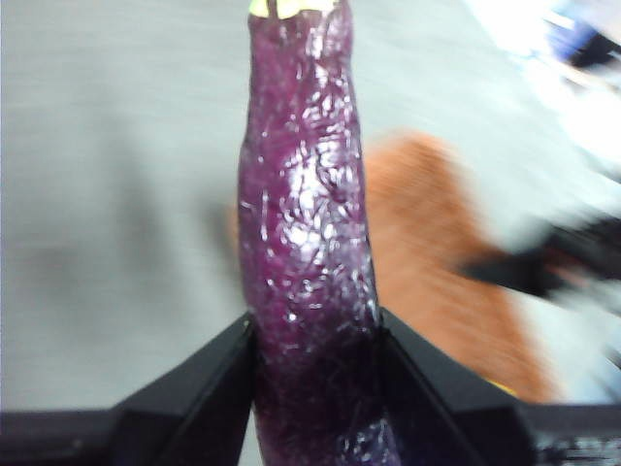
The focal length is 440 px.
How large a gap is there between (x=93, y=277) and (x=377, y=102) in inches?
18.28

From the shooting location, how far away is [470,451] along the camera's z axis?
7.1 centimetres

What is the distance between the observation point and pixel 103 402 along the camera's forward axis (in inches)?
13.83

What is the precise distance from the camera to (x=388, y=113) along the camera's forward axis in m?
0.66

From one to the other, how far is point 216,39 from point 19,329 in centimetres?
42.6

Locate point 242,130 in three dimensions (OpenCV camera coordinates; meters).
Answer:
(-0.092, -0.126, 0.537)

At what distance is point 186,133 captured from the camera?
0.50m

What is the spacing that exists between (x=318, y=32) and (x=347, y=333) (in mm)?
74

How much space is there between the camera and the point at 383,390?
0.12 meters

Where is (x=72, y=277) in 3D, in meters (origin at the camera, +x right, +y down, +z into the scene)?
(-0.213, 0.038, 0.385)

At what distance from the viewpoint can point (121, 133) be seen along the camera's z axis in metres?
0.47

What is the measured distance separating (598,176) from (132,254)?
81.2 cm

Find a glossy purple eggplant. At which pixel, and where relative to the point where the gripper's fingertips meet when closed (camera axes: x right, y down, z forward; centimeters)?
[305, 223], offset (-0.3, -2.9, -2.6)

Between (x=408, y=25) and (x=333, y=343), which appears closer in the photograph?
(x=333, y=343)

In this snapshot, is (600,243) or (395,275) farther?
(395,275)

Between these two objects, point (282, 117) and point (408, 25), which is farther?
point (408, 25)

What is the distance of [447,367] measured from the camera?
0.09 metres

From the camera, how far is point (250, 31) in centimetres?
11.0
